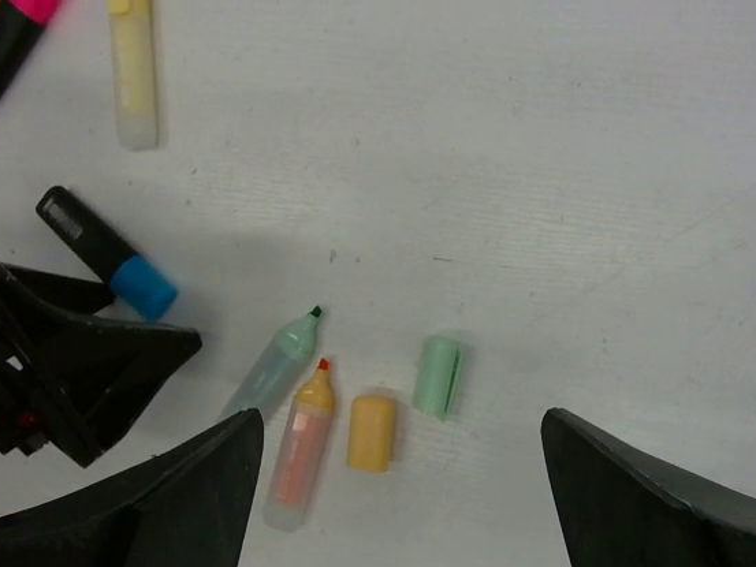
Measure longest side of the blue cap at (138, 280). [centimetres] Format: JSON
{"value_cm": 3.6}
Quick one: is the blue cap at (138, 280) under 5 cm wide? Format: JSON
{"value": true}
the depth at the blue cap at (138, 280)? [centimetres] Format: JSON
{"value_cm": 31.5}
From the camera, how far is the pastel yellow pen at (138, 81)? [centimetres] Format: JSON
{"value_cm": 31.2}
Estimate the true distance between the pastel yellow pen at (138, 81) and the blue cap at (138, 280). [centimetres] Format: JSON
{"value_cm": 11.7}
